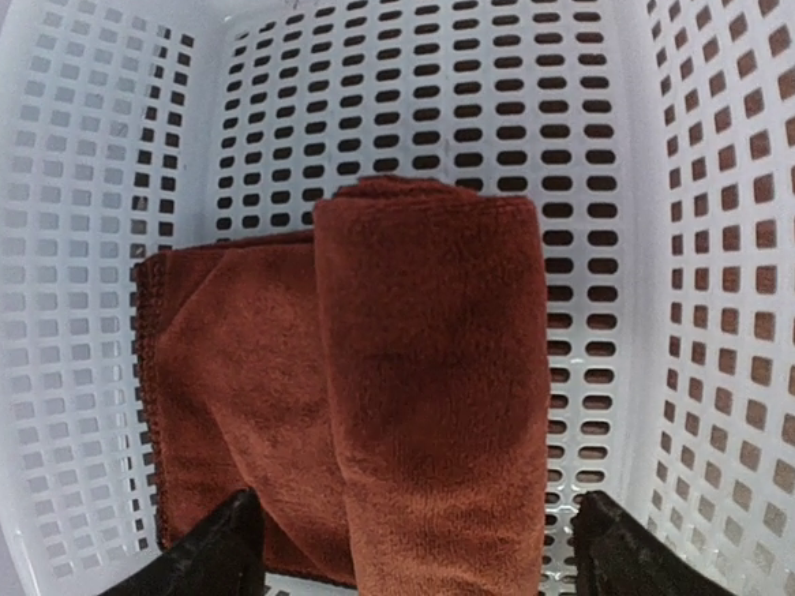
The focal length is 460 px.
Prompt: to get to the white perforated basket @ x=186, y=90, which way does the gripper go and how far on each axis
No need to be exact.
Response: Left by 5 inches, up by 4 inches, forward by 6 inches.

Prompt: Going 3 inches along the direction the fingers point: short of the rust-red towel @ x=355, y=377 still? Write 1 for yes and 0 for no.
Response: 0

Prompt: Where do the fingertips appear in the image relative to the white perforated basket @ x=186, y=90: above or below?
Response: Below.

